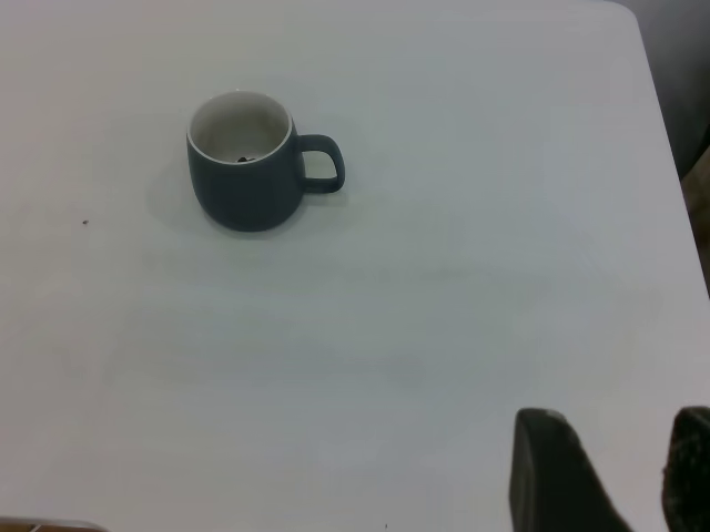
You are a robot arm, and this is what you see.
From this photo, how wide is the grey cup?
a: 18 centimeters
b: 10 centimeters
b
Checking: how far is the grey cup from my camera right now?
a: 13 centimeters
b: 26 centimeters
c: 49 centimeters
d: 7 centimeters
c
